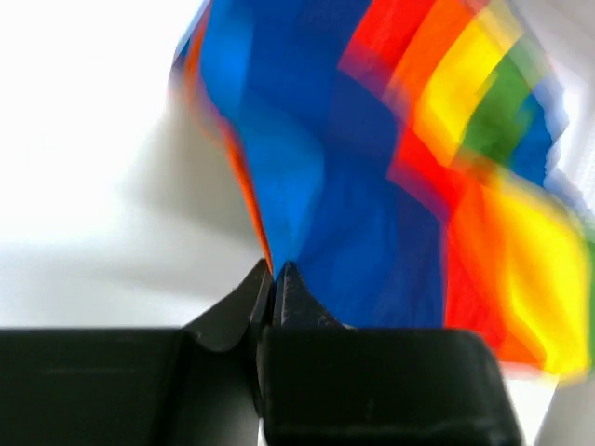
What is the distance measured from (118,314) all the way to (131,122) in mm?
198

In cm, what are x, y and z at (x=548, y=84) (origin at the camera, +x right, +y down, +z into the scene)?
(37.2, -20.6, 54.7)

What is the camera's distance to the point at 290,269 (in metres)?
0.129

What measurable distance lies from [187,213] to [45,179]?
0.133 metres

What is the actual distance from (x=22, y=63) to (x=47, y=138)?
0.064 metres

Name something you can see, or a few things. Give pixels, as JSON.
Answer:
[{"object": "shorts", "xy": [307, 186]}]

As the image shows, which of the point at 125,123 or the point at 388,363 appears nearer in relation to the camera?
the point at 388,363

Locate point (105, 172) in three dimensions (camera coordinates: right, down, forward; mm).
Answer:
(-187, -49, 354)

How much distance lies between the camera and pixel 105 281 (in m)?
0.371

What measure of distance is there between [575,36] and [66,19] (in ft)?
2.169

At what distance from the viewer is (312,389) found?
3.1 cm

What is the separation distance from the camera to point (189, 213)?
1.281 feet

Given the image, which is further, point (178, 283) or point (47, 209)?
point (178, 283)

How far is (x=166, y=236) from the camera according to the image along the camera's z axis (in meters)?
0.386

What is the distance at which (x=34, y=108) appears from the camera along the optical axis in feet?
1.060

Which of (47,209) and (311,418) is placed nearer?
(311,418)

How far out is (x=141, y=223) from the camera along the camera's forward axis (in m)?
0.374

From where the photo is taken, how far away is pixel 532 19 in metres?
0.510
